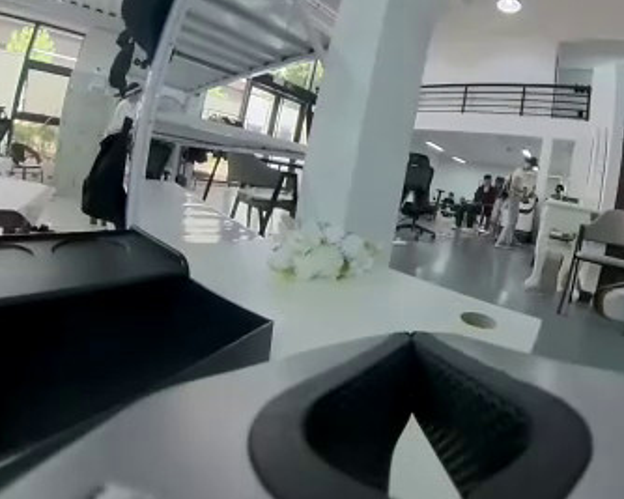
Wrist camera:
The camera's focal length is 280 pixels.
Please compare the spot at x=159, y=197 and the spot at x=565, y=14 and say which is nearer to the camera.
The spot at x=159, y=197
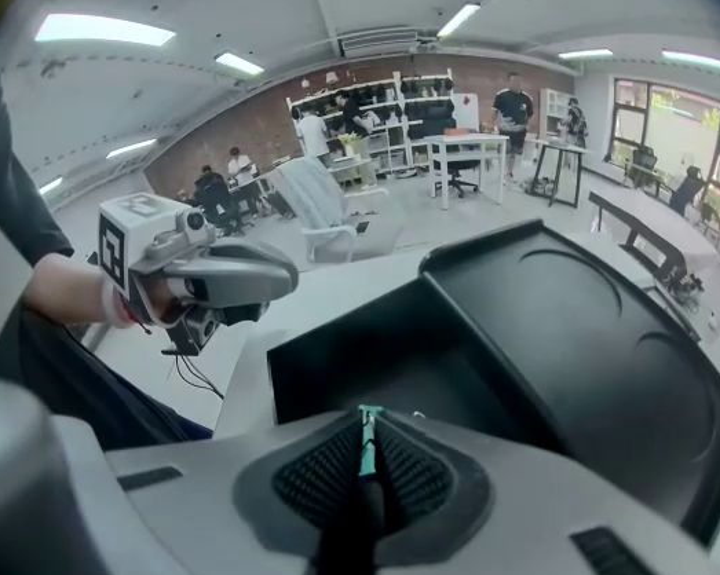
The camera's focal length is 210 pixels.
Please compare the spot at x=274, y=394 and the spot at x=288, y=431 and say which is nearer to the camera.
The spot at x=288, y=431
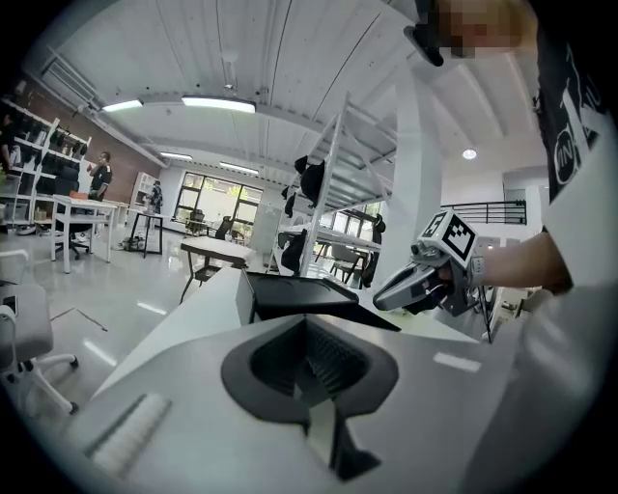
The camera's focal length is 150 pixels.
Please compare the spot at x=236, y=160 and the spot at x=308, y=126 and say which is nearer to the camera.
The spot at x=308, y=126
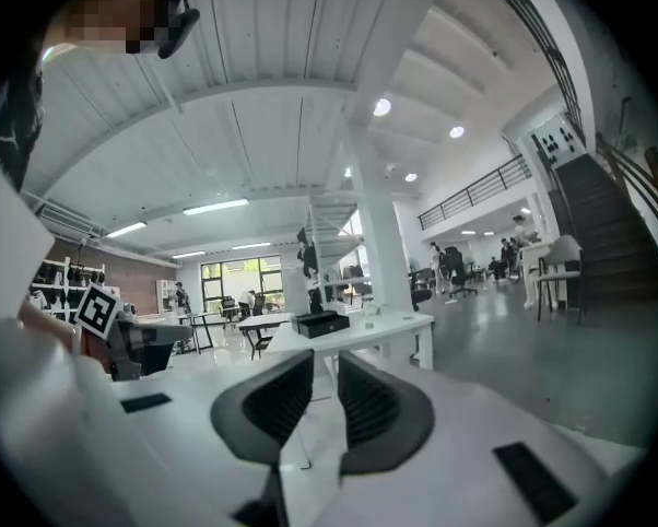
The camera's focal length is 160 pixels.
Please compare the spot at x=320, y=172 and the spot at x=330, y=118 and say which is nearer to the camera.
The spot at x=330, y=118
